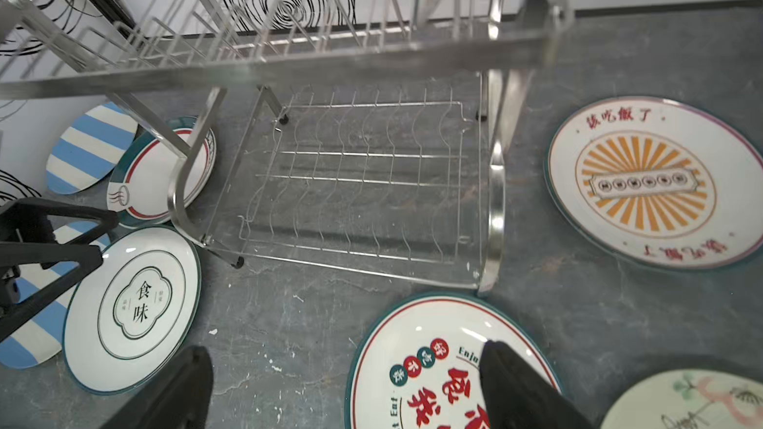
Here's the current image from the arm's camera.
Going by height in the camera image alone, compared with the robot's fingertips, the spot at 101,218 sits higher.
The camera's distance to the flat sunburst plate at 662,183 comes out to 35.4 cm.
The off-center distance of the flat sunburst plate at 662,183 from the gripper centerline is 35.1 cm to the right.
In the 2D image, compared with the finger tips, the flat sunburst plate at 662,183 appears higher.
